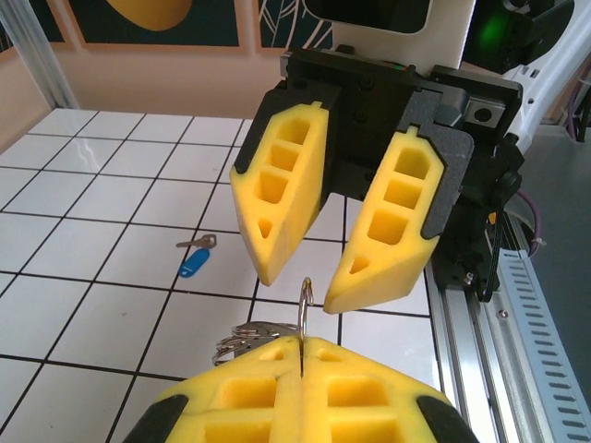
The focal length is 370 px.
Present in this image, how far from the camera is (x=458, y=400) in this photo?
343 millimetres

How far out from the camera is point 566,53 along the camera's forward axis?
0.33 metres

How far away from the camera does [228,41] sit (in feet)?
2.20

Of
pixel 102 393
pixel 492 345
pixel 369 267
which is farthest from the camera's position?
pixel 492 345

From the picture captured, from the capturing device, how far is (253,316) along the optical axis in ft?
1.33

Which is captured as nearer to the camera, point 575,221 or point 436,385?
point 436,385

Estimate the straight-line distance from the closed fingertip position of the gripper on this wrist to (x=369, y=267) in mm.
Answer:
35

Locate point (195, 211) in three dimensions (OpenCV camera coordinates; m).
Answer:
(-0.142, -0.017, 0.526)

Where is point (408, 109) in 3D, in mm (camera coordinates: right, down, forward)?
(41, -40, 128)

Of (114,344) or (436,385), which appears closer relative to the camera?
(436,385)

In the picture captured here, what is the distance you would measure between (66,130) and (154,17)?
26.7 cm

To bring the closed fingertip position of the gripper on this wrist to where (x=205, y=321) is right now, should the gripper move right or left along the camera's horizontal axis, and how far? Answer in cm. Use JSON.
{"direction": "left", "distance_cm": 9.9}

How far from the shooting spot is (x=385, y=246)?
0.11 metres

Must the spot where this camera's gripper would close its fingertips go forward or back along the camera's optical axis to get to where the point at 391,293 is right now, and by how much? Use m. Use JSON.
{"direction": "forward", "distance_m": 0.031}

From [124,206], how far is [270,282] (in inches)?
18.81

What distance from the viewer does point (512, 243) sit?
477 mm

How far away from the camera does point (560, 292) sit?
42.4 cm

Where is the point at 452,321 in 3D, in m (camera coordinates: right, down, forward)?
(0.173, 0.107, 0.398)

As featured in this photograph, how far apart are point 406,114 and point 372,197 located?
34 mm

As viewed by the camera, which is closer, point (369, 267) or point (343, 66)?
point (369, 267)

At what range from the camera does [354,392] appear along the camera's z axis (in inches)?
2.88

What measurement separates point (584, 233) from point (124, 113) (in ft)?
2.64

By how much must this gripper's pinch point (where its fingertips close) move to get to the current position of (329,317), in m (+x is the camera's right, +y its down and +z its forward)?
(0.038, 0.069, 0.310)

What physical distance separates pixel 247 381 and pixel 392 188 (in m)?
0.08

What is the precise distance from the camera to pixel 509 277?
17.25 inches

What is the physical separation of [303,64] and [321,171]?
0.141 ft

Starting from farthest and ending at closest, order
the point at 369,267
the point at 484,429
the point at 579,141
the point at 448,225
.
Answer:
the point at 579,141 → the point at 448,225 → the point at 484,429 → the point at 369,267
